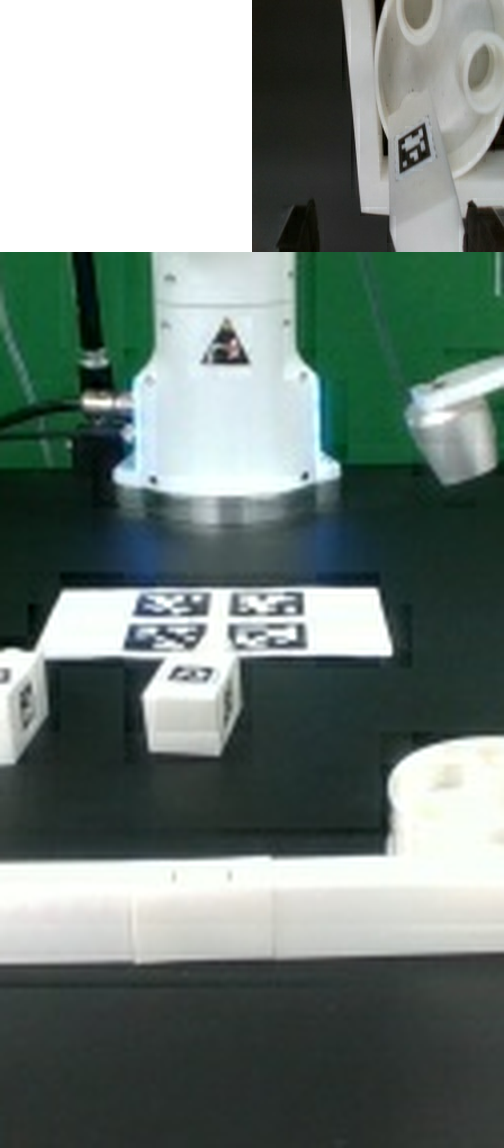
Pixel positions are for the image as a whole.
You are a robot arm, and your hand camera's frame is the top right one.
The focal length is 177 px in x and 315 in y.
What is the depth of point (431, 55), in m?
0.151
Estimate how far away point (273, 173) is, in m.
0.206
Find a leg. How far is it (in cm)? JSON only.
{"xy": [419, 169], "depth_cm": 10.3}
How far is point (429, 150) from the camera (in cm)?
10.6
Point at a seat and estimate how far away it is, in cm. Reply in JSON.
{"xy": [443, 67], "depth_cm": 15.1}
